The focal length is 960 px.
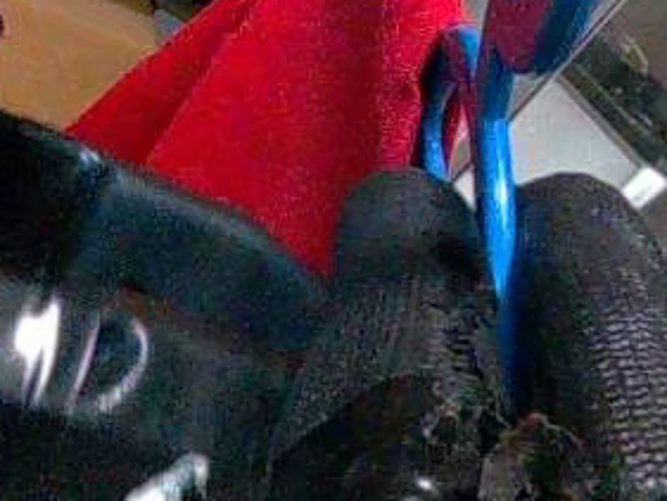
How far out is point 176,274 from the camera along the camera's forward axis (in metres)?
0.14

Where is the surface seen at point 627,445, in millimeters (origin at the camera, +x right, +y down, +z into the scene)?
(18, 12, 60)

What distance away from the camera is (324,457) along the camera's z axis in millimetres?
63

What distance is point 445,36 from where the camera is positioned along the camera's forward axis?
0.378ft

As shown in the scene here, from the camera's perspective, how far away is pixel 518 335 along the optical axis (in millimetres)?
73

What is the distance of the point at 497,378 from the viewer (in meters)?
0.07

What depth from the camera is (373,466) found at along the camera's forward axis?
0.06 m

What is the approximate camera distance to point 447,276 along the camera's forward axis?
0.07m

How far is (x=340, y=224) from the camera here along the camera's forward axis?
86 mm

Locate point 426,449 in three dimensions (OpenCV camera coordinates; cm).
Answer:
(0.6, 1.2, 5.9)

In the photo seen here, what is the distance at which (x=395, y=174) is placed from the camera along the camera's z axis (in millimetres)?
88
